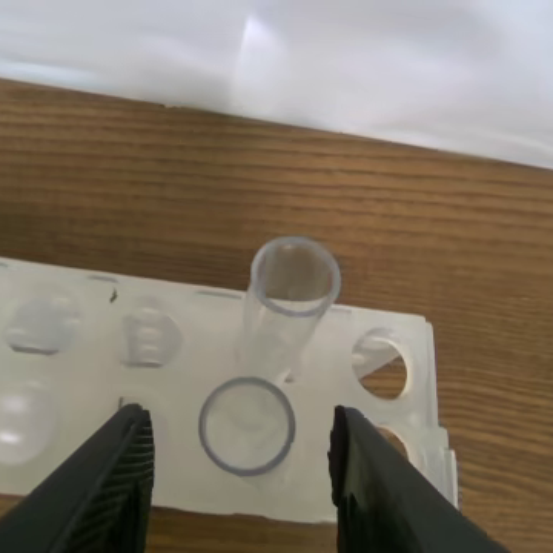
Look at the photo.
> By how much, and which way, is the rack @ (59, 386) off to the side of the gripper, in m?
0.044 meters to the left
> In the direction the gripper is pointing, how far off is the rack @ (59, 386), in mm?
21 millimeters
